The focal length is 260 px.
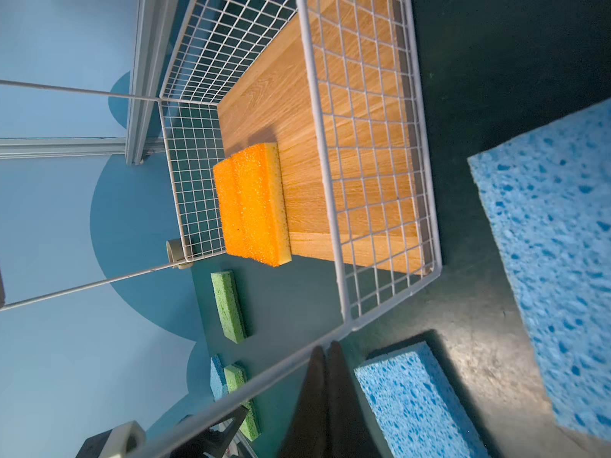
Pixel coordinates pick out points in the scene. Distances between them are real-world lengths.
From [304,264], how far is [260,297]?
144 millimetres

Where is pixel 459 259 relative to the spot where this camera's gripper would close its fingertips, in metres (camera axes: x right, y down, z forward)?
(0.084, -0.028, 0.048)

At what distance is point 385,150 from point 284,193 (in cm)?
12.6

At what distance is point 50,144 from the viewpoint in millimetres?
649

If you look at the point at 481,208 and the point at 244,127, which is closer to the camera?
the point at 481,208

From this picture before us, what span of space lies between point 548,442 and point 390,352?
94 millimetres

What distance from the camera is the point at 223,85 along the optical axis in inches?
13.07

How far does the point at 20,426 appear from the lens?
64.2cm

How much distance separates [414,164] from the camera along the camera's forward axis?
0.147m

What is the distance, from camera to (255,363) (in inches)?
18.31

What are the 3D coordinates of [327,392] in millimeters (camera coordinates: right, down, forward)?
(6, 41, 73)

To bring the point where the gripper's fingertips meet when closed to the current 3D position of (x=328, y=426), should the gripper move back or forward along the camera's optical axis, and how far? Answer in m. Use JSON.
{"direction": "back", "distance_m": 0.032}

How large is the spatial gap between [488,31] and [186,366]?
0.943 metres

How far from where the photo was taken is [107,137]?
0.701 meters

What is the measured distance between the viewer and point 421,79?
0.141m

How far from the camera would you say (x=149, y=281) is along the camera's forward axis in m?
0.767

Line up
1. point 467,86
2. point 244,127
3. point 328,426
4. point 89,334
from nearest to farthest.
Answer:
point 328,426
point 467,86
point 244,127
point 89,334

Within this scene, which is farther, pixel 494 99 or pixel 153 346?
pixel 153 346

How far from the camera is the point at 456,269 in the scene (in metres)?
0.148

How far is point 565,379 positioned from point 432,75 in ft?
0.490

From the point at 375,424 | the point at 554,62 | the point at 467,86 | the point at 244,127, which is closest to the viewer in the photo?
the point at 554,62

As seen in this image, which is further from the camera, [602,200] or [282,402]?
[282,402]

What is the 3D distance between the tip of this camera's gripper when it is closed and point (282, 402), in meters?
0.363

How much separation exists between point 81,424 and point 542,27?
1012mm

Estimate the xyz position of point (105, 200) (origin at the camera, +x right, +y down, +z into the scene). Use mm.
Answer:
(-531, -75, 722)

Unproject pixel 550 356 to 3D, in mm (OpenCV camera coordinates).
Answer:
(107, 52, 109)

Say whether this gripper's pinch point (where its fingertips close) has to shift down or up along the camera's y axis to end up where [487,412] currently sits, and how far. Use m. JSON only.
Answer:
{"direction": "down", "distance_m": 0.056}
